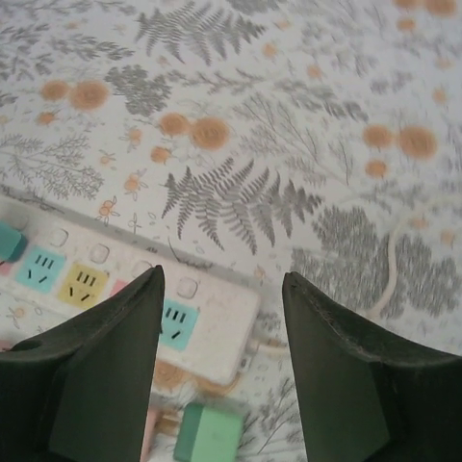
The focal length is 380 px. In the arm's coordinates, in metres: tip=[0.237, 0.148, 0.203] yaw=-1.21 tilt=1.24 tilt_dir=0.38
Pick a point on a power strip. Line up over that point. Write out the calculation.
Power strip: at (69, 267)
Going straight down, the gripper lands at: (234, 328)
Error right in the picture ≈ -0.142 m
Error up in the picture ≈ 0.051 m
Picture right, in the arm's axes = (cos(yaw), sin(yaw)) = (cos(-1.21), sin(-1.21)) = (0.353, -0.936)
Picture up, in the arm's axes = (-sin(yaw), cos(yaw)) = (0.936, 0.353)
Move = error right * picture right + error up * picture up = -0.142 * (0.353, -0.936) + 0.051 * (0.936, 0.353) = (-0.002, 0.151) m
New position = tip + move = (0.237, 0.148) + (-0.002, 0.151) = (0.235, 0.299) m
Length of the move = sqrt((-0.002)^2 + 0.151^2) = 0.151 m
Lined up to begin with (within 0.02 m)? 0.151 >= 0.02, so no
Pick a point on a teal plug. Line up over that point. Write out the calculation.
Teal plug: at (211, 432)
Going straight down, the gripper lands at: (234, 328)
Error right in the picture ≈ -0.017 m
Error up in the picture ≈ -0.075 m
Picture right, in the arm's axes = (cos(yaw), sin(yaw)) = (cos(-1.21), sin(-1.21)) = (0.353, -0.936)
Picture up, in the arm's axes = (-sin(yaw), cos(yaw)) = (0.936, 0.353)
Move = error right * picture right + error up * picture up = -0.017 * (0.353, -0.936) + (-0.075) * (0.936, 0.353) = (-0.076, -0.011) m
New position = tip + move = (0.237, 0.148) + (-0.076, -0.011) = (0.161, 0.137) m
Length of the move = sqrt((-0.076)^2 + (-0.011)^2) = 0.077 m
Lined up to begin with (within 0.02 m)? 0.077 >= 0.02, so no
